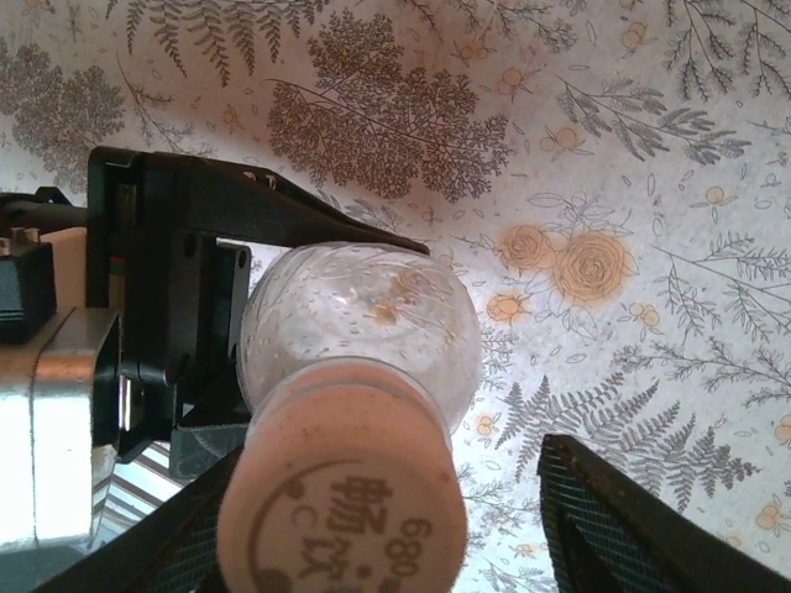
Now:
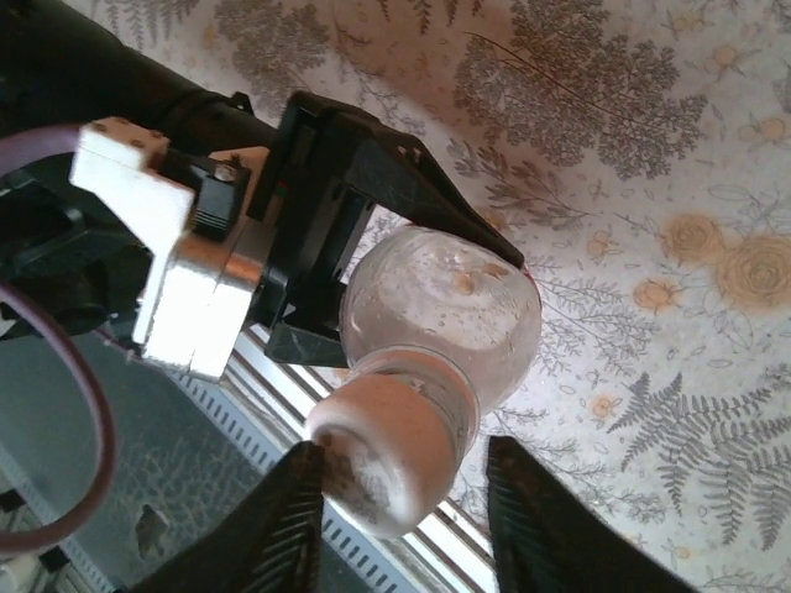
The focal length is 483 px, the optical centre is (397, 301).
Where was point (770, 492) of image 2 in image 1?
[644, 465]
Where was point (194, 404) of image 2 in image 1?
hidden
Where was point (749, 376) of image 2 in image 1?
[602, 364]
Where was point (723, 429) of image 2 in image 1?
[593, 418]
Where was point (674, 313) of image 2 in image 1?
[526, 320]
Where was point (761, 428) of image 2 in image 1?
[623, 408]
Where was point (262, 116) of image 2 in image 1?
[65, 193]
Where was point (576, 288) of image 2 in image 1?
hidden
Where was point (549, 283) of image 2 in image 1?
hidden
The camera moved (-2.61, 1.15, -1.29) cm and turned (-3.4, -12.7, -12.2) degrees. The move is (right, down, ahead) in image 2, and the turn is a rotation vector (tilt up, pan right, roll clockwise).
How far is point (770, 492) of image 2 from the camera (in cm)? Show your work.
Match in image 1: (644, 465)
Lens distortion: small
Without the rotation = (644, 465) rotated by (3.4, 12.7, 12.2) degrees = (745, 521)
Disparity in y = 521 − 492 = 29 px
Pixels from centre = 521 − 301 = 220 px
Depth = (focal length × move down − pixels from centre × move ahead) ÷ disparity = (483 × 1.15 − 220 × (-1.29)) ÷ 29 = (555.45 − (-283.8)) ÷ 29 = 839.25 ÷ 29 = 28.9 cm
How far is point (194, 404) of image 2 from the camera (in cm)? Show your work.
Match in image 1: hidden, so can't triangulate
Depth by eye ≈ 49.0 cm
